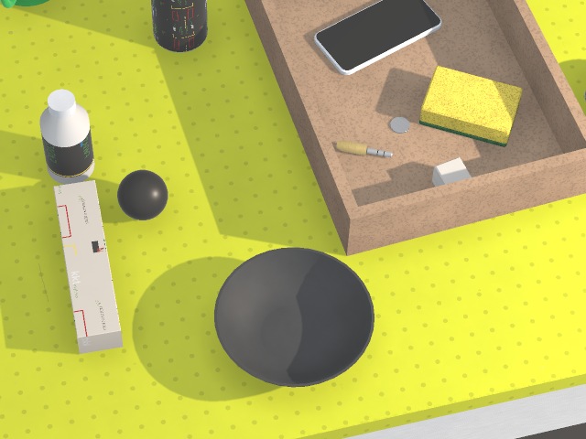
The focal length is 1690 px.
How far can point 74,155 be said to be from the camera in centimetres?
188.9

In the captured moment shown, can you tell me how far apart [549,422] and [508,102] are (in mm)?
990

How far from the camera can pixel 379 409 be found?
1788 millimetres

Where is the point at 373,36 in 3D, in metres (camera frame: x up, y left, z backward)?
(0.222, -0.097, -2.051)

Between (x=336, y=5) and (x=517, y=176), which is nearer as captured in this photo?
(x=517, y=176)

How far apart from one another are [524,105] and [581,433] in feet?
1.86

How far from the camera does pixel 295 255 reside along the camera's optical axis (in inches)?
72.67

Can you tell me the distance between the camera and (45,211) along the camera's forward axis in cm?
191.3

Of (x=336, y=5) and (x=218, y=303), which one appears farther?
(x=336, y=5)

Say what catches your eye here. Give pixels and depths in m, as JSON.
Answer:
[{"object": "bottle", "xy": [67, 139], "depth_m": 1.862}, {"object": "phone", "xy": [375, 33], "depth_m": 2.053}]

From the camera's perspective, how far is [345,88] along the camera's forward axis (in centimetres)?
201.6

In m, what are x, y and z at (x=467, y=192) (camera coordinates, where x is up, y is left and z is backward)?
(0.030, -0.192, -1.859)

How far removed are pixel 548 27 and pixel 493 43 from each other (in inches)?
2.97

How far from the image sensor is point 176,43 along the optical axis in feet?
6.64

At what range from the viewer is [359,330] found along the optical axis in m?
1.81

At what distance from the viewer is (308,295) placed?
185.4cm

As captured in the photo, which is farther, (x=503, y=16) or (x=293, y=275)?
(x=503, y=16)

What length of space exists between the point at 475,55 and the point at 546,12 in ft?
0.38
